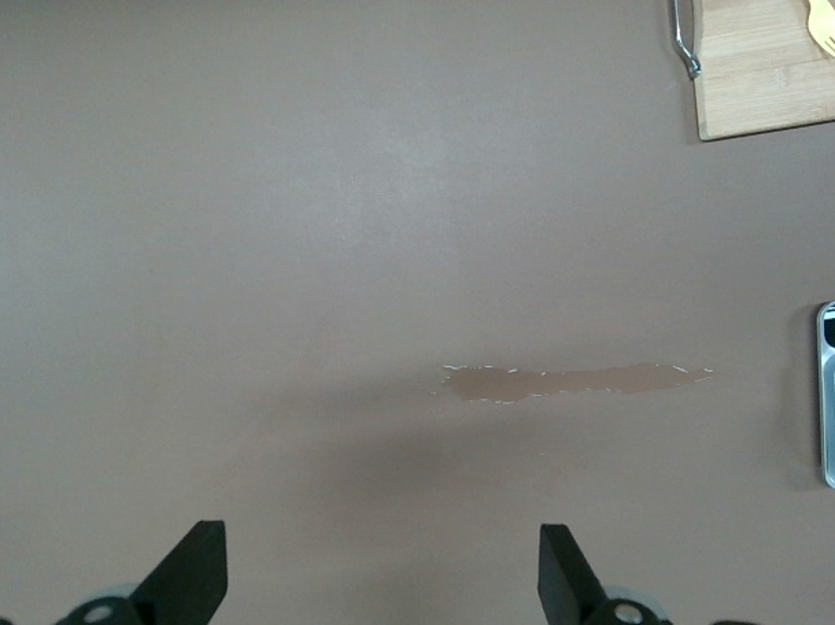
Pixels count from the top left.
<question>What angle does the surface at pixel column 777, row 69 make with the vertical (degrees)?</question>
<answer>86</answer>
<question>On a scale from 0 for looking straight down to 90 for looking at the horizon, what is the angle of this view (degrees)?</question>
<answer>6</answer>
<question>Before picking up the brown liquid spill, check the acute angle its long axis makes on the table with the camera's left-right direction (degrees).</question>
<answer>1</answer>
